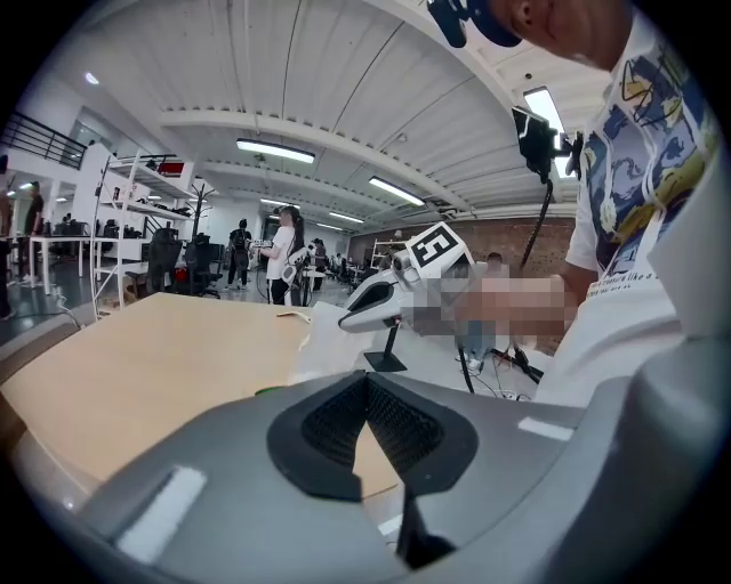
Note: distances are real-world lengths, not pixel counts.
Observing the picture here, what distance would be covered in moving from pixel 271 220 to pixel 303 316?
204.29 inches

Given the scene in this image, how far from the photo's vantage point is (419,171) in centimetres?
257.8

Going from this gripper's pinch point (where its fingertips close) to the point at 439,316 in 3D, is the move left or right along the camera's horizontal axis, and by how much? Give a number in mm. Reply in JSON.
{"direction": "right", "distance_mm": 85}

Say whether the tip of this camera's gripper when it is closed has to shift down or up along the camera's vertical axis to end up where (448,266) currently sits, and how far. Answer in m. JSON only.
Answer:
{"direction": "up", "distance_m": 0.078}

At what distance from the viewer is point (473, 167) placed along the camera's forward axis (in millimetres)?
2011

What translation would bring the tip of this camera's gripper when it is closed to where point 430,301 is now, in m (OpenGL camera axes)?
(0.068, 0.039, -0.084)

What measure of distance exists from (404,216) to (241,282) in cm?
433.3

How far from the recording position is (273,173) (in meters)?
3.167

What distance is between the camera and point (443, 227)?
0.201 metres

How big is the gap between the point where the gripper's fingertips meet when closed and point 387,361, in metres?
2.017

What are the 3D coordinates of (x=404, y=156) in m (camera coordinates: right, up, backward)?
(0.620, 2.082, -2.266)

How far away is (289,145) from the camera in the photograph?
223.3cm

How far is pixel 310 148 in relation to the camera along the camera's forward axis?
2349mm

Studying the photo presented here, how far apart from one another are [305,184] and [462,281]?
4.424 m

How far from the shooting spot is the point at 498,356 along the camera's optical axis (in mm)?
2462

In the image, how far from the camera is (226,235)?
4.384 metres

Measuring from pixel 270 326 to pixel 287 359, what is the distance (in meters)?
0.258

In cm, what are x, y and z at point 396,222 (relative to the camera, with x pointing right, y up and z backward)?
(96.1, 202.6, -497.6)

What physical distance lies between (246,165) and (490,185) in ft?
15.866

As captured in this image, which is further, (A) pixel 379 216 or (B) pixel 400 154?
(A) pixel 379 216

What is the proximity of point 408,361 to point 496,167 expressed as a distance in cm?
298.9

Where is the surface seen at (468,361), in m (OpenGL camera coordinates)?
(1.508, -1.041, -2.185)

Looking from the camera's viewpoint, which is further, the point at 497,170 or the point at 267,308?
the point at 497,170

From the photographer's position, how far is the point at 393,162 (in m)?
2.328

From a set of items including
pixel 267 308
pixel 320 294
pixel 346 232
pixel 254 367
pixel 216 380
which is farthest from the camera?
pixel 346 232

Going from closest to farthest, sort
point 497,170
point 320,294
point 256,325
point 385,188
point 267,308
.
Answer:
point 256,325, point 267,308, point 497,170, point 385,188, point 320,294
